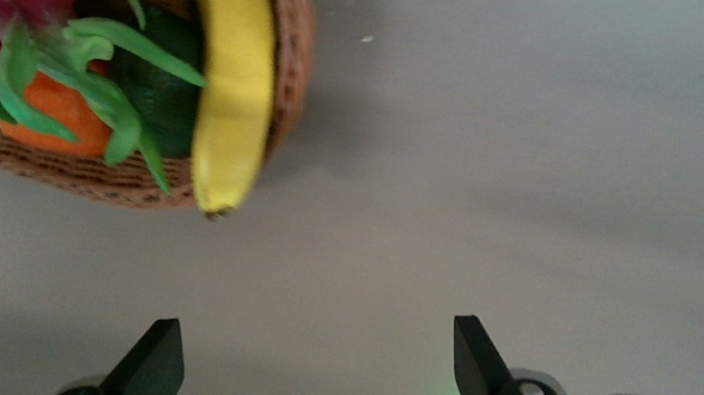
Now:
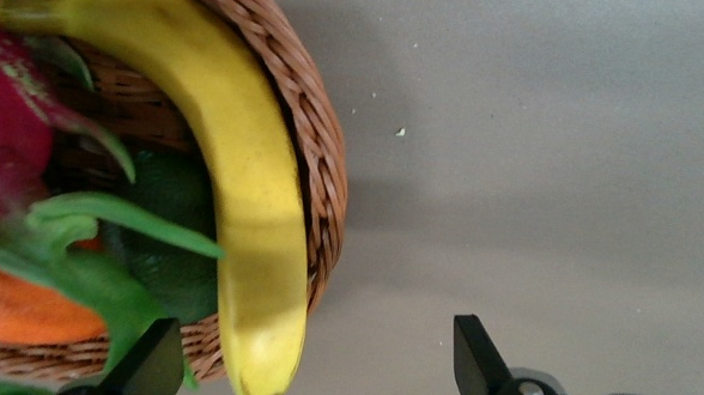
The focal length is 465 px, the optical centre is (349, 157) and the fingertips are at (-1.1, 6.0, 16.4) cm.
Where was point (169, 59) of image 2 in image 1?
out of view
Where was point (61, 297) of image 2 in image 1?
[80, 95]
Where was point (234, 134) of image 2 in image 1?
[229, 4]
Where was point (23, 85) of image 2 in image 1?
out of view
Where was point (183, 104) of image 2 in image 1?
out of view
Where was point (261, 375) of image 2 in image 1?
[220, 187]
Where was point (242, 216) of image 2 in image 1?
[224, 68]
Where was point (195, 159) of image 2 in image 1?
[194, 27]
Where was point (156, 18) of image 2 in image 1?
out of view
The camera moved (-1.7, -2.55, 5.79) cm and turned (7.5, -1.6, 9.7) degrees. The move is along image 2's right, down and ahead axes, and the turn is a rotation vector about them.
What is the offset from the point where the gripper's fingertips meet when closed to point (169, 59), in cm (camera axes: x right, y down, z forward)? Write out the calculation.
Match in image 1: out of view, so can't triangulate
Depth ≈ 16.6 cm
Right of the camera = (x - centre x) * depth / focal length = (169 - 349) * 16.6 / 465 = -6.4 cm
Down from the camera = (y - centre y) * depth / focal length = (59 - 157) * 16.6 / 465 = -3.5 cm
Offset = (right, down, depth) - fingertips = (-6.4, -3.5, 16.6) - (-1.1, 6.0, 16.4) = (-5.3, -9.5, 0.2) cm
Would the fingertips close on that exact spot? no
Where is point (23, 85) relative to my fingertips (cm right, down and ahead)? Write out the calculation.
Match in image 1: out of view, so can't triangulate
Depth ≈ 18.4 cm
Right of the camera ≈ -13.1 cm
Down from the camera ≈ -2.9 cm
Offset = (right, down, depth) - fingertips = (-13.1, -2.9, 18.4) - (-1.1, 6.0, 16.4) = (-12.0, -8.9, 2.0) cm
Would the fingertips close on that exact spot? no
